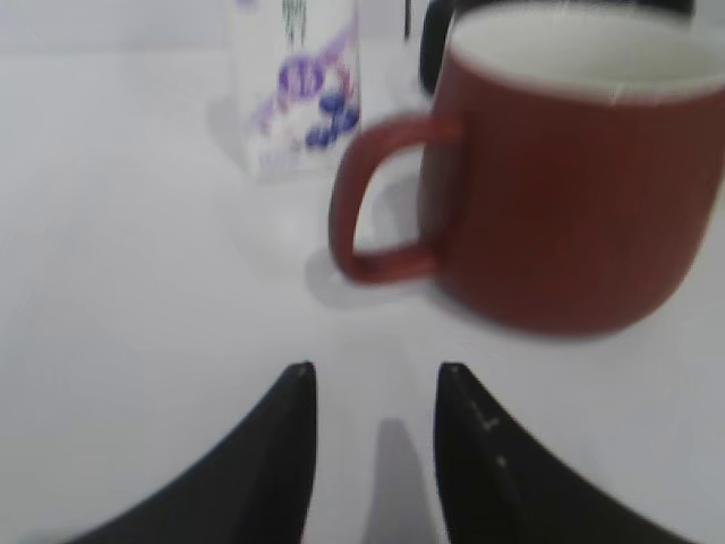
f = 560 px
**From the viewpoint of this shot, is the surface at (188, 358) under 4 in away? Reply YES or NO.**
NO.

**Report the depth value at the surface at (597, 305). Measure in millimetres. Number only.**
160

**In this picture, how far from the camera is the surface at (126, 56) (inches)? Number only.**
15

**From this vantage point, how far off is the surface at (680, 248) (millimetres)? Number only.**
157

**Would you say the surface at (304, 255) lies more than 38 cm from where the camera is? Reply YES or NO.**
NO.

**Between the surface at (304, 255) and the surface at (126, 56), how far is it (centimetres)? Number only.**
27

